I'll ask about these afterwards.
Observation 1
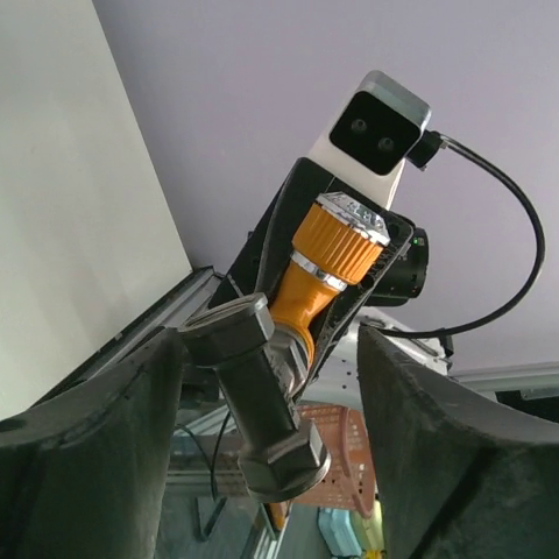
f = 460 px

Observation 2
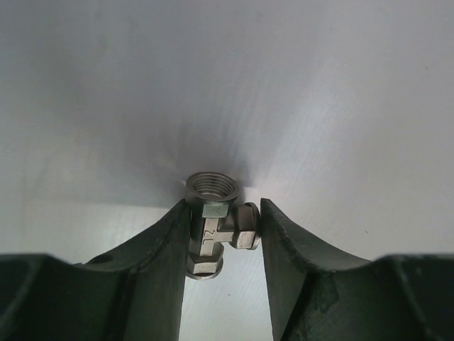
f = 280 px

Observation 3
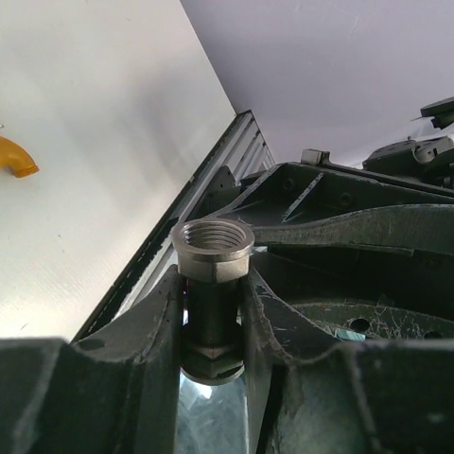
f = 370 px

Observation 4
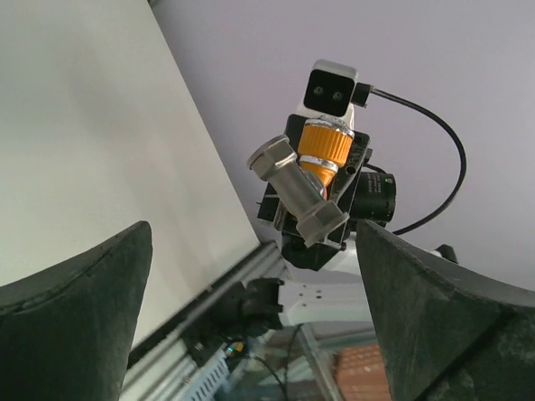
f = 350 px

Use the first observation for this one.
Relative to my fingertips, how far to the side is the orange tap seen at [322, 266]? right: 23 mm
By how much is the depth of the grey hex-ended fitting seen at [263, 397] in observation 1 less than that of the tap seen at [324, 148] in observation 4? 131 mm
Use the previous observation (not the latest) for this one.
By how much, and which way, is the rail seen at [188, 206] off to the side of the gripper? left: 37 mm
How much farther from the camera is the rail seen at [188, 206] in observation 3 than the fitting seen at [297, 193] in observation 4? 342 mm
